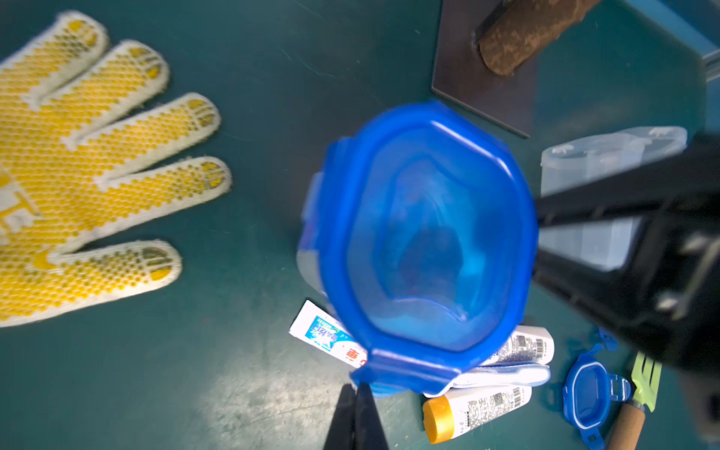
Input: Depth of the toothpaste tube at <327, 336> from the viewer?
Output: 8.3 in.
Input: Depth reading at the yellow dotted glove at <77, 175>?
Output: 6.3 in.
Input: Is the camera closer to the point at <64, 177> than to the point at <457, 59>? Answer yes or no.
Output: Yes.
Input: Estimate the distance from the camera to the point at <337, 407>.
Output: 3.2 in.
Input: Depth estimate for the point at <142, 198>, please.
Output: 6.8 in.
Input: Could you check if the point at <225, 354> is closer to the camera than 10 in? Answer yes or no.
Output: Yes.
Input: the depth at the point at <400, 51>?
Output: 9.6 in.
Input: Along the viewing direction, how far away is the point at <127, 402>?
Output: 6.7 in.
